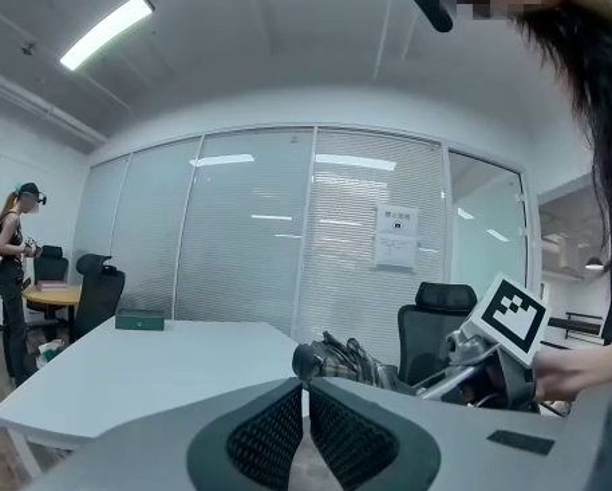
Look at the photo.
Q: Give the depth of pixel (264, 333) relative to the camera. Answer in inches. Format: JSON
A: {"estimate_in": 41.8}
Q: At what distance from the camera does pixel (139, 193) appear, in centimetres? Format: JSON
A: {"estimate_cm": 176.5}
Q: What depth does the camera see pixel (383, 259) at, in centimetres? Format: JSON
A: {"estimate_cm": 138.7}
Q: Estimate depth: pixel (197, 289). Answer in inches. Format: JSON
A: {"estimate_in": 59.6}
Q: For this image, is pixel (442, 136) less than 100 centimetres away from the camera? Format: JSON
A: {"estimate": false}
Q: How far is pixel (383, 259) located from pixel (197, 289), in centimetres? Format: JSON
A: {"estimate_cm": 147.3}
